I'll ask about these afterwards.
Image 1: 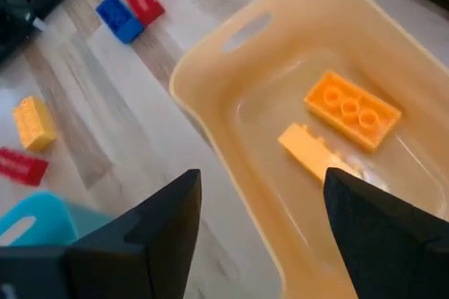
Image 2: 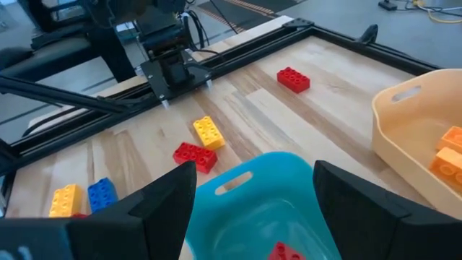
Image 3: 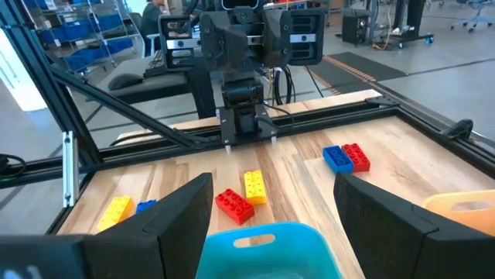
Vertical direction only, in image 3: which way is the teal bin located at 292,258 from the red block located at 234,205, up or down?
down

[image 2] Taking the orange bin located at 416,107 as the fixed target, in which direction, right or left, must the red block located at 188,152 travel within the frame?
right

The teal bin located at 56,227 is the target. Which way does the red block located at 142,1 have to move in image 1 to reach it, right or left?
left

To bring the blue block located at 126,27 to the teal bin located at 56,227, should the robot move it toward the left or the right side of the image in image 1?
left

